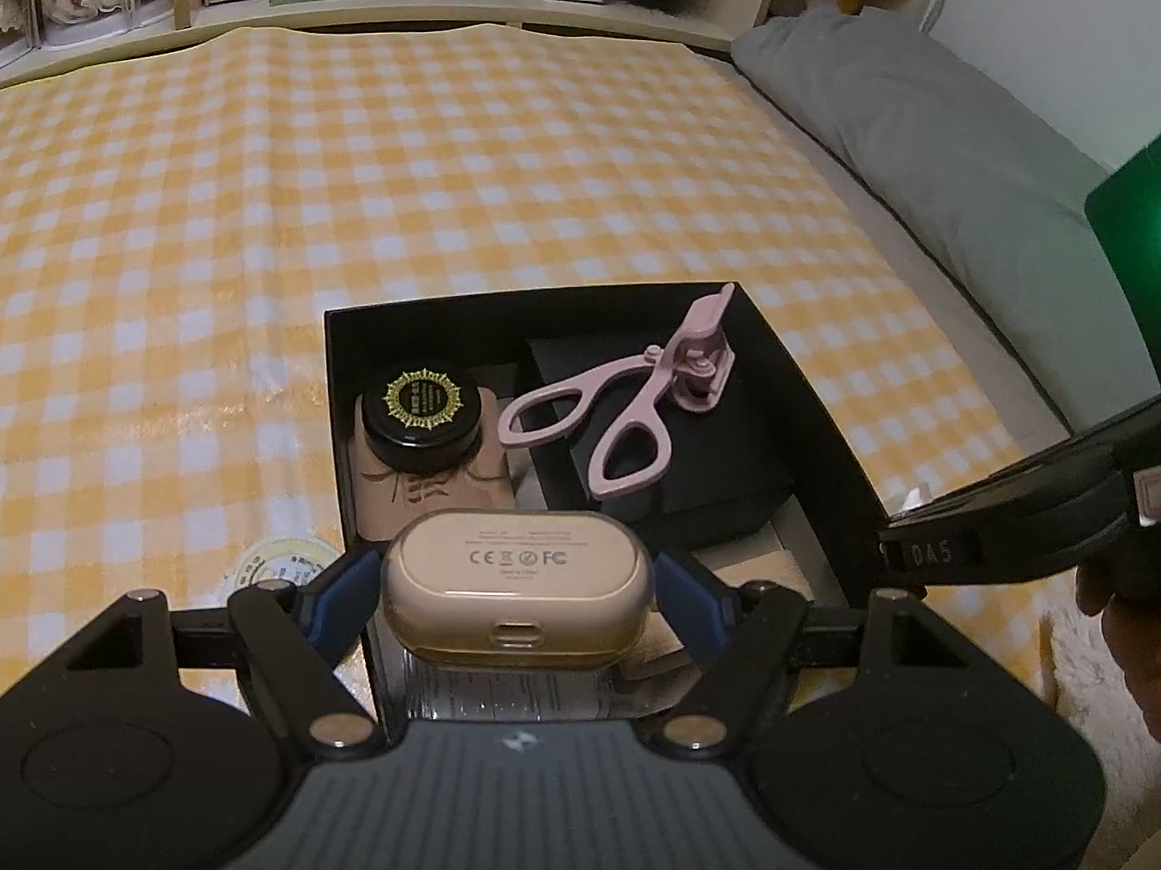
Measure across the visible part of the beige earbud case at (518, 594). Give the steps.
Real size ≈ 4.1 cm
Opposite edges: (517, 670), (520, 514)
Apparent size = √((520 − 517)² + (670 − 514)²) = 156 px
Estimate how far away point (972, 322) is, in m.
0.448
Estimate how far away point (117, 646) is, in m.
0.076
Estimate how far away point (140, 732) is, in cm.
5.2
